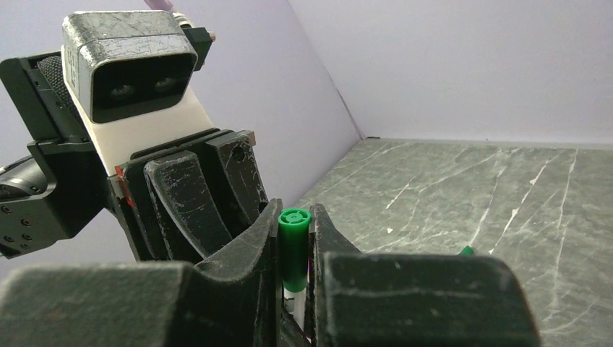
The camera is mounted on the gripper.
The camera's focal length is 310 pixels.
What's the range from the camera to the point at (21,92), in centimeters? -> 18.4cm
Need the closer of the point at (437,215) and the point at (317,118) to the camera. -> The point at (437,215)
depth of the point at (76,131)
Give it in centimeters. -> 18.8cm
